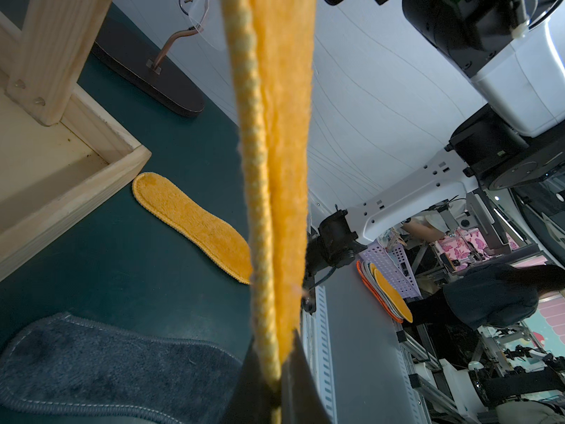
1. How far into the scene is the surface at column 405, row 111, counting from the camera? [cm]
62.6
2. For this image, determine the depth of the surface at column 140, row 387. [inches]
8.7
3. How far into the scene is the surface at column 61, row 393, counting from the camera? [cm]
18.3
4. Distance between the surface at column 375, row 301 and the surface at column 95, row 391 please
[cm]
73.4
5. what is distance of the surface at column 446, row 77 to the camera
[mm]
569
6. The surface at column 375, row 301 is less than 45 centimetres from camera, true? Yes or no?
no
